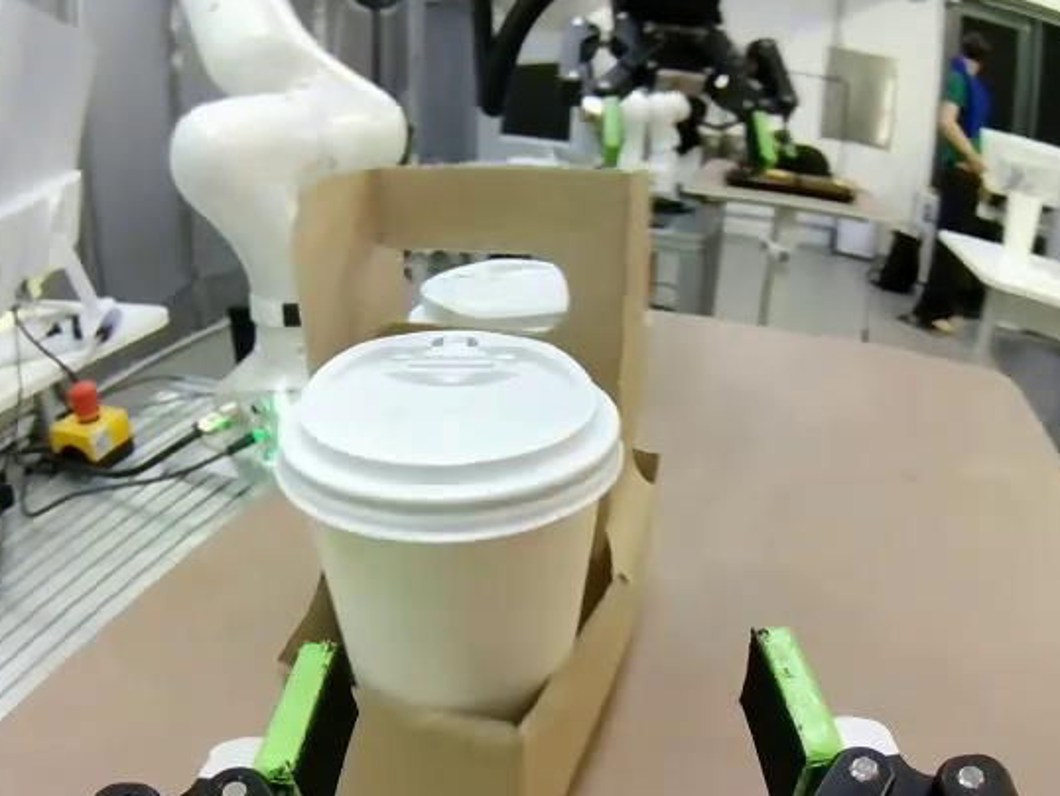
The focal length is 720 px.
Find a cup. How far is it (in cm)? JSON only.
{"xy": [452, 462], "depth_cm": 15.2}
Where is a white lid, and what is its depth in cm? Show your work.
Location: (424, 434)
Opposite edges: (280, 436), (617, 436)
Apparent size = 617 - 280 = 337 px
Real size ≈ 8.1 cm
Distance from the camera = focal length · real size / apparent size = 720 · 8.1 / 337 = 17.3 cm
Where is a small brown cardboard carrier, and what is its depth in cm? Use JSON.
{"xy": [460, 793], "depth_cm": 20.9}
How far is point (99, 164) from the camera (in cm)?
278.3
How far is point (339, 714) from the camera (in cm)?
12.7
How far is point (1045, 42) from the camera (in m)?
3.91
